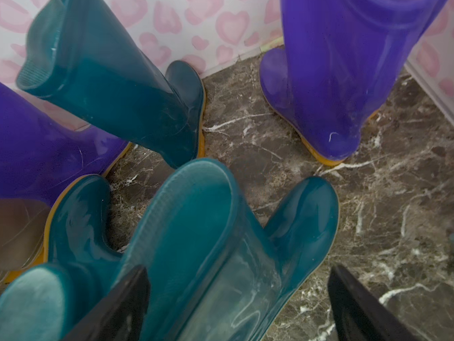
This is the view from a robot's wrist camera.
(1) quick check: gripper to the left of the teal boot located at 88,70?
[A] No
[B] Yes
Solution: [A] No
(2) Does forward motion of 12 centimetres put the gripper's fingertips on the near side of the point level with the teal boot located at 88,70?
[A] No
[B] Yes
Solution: [B] Yes
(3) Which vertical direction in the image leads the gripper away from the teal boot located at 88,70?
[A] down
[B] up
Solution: [A] down
